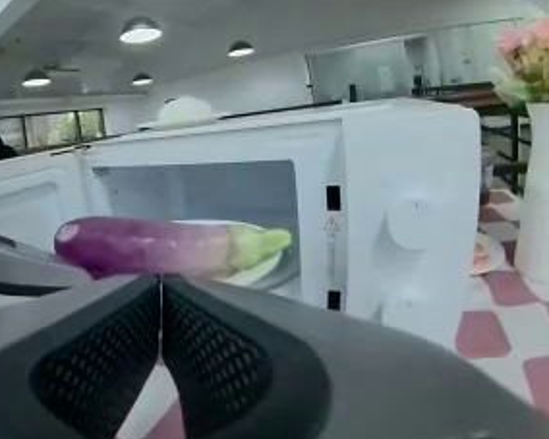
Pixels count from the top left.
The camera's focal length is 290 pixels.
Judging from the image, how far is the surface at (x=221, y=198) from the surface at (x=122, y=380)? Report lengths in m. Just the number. 0.53
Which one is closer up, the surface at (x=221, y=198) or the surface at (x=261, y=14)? surface at (x=221, y=198)
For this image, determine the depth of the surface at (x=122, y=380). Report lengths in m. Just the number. 0.09
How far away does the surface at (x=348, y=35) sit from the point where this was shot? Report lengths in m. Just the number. 4.53
